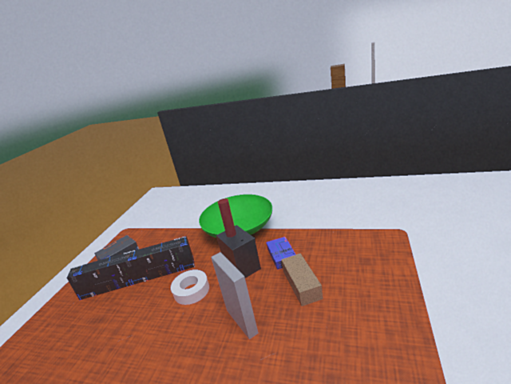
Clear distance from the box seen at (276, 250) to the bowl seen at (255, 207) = 3.2 centimetres
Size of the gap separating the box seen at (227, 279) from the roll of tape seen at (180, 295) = 5.6 centimetres
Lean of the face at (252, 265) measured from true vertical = 0°
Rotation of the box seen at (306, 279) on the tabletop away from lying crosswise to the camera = 75°
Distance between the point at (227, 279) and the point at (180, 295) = 14.3 centimetres
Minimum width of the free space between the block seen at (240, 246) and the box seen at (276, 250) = 2.5 centimetres
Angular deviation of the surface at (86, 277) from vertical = 1°
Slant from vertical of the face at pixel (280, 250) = 90°
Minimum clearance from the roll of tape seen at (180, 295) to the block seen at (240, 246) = 4.4 centimetres
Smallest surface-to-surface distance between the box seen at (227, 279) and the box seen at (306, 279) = 7.6 centimetres
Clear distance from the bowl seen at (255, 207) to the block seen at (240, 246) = 0.9 centimetres
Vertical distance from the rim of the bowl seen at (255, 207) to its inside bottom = 3.9 centimetres
